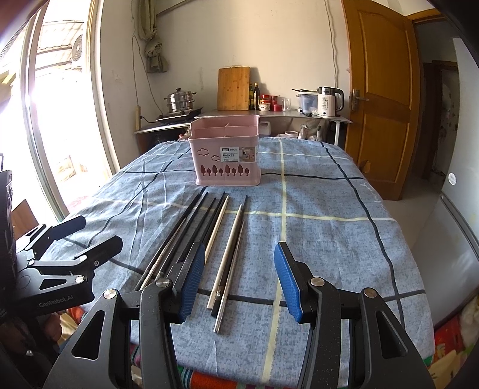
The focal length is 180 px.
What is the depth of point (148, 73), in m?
1.40
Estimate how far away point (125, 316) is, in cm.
5.9
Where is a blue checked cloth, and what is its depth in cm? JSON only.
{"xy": [315, 204], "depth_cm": 31.6}
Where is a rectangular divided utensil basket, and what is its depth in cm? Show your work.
Pixel: (223, 143)
Edge pixels: (191, 151), (257, 150)
Apparent span = √((257 - 191)² + (151 - 150)²) = 66 px
Real span ≈ 13.9 cm
Depth = focal length · real span / apparent span = 180 · 13.9 / 66 = 37.9 cm
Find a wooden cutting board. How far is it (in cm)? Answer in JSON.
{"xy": [233, 80], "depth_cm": 145.4}
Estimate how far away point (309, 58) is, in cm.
121.9
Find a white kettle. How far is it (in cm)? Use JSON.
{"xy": [328, 107], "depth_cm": 107.9}
